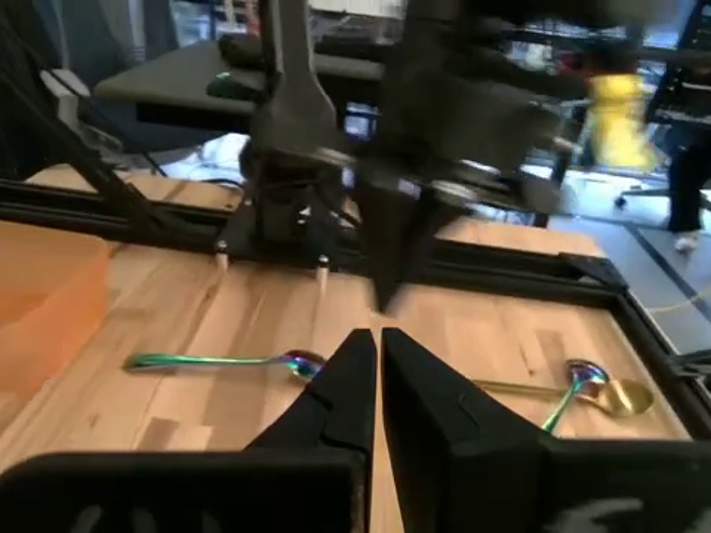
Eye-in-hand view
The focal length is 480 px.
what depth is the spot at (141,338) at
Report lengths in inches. about 15.6 inches
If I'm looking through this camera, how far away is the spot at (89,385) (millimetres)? about 347 millimetres
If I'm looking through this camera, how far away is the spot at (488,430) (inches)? about 2.5 inches
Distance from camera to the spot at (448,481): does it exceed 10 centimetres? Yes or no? no
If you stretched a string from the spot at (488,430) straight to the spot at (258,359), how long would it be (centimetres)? about 34.8 centimetres
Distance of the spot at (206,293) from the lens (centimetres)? about 46.2 centimetres
